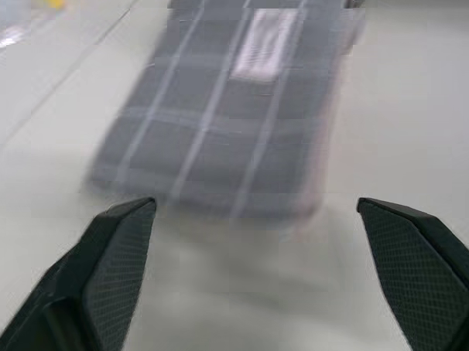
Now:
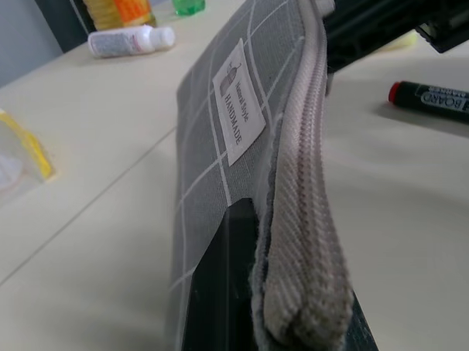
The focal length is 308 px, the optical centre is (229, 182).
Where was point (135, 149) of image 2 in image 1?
out of view
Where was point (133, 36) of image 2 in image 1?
out of view
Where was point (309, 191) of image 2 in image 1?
moved
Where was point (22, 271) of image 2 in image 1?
[77, 77]
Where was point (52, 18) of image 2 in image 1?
out of view
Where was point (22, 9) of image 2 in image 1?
out of view
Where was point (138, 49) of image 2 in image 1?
out of view
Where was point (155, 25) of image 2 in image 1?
out of view
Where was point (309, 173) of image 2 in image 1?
moved
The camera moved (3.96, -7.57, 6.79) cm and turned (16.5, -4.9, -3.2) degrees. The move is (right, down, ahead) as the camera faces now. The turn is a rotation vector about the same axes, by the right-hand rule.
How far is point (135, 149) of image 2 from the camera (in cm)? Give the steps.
Match in image 1: out of view, so can't triangulate
Estimated depth ≈ 27.7 cm
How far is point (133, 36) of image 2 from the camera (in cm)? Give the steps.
Match in image 1: out of view, so can't triangulate
Estimated depth ≈ 44.8 cm
